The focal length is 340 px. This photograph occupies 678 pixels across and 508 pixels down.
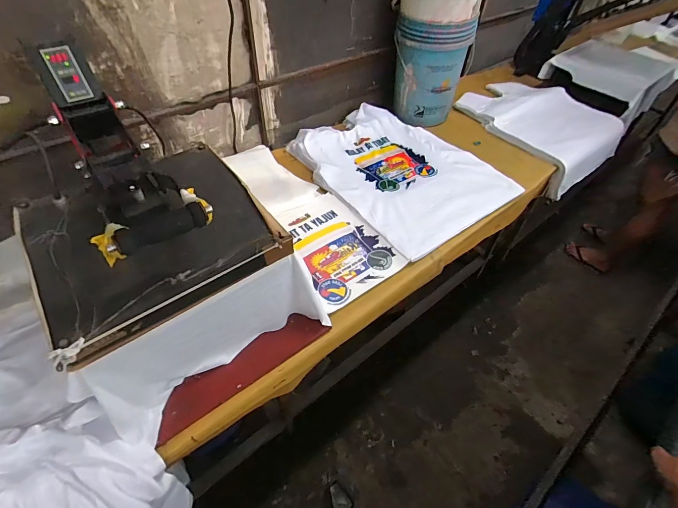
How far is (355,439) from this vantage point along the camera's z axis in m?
1.336

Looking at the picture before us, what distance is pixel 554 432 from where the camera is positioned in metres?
1.343

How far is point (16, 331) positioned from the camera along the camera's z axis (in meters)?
0.743

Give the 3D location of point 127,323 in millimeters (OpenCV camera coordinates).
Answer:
(-323, 105, 524)

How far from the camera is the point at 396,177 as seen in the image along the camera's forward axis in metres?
1.208

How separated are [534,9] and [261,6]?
1.822 m

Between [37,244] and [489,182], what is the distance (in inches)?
46.12

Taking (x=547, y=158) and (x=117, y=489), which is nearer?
(x=117, y=489)

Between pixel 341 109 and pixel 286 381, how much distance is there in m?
1.205

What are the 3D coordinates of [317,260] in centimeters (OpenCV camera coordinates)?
(-5.9, 1.8, 95.4)

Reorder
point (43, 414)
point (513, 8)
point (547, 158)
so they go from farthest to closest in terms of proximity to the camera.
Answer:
point (513, 8) > point (547, 158) > point (43, 414)

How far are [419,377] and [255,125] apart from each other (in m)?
1.196

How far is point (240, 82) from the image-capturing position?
3.644 ft

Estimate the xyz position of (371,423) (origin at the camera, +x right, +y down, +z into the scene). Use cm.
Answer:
(12.8, 66.8, 136.1)

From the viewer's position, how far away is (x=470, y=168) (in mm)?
1182

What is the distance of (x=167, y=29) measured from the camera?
0.901m

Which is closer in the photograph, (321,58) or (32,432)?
(32,432)

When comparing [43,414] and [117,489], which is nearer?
[117,489]

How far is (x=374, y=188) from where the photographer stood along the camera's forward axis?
116.2 cm

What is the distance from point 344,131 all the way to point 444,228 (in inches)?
23.83

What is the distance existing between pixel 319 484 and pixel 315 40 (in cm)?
163.7

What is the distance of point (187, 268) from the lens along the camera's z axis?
570 millimetres

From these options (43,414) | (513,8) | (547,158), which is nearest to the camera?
(43,414)
